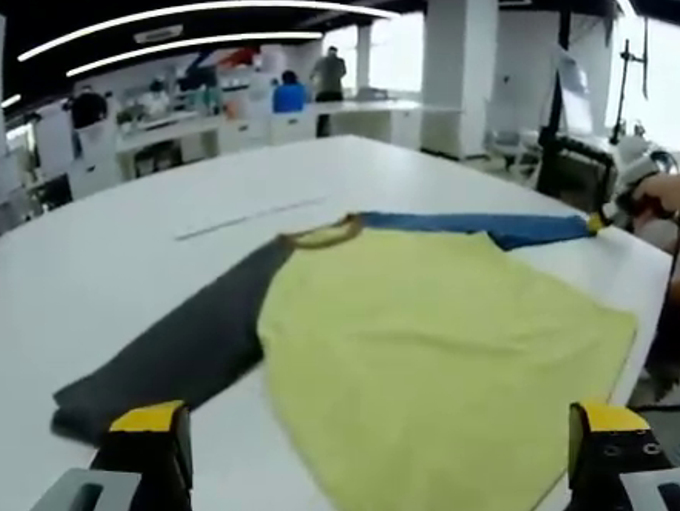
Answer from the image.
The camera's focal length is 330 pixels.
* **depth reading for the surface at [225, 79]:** 525.2 centimetres
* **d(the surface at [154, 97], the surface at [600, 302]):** 629.4 centimetres
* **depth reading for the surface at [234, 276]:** 39.2 centimetres
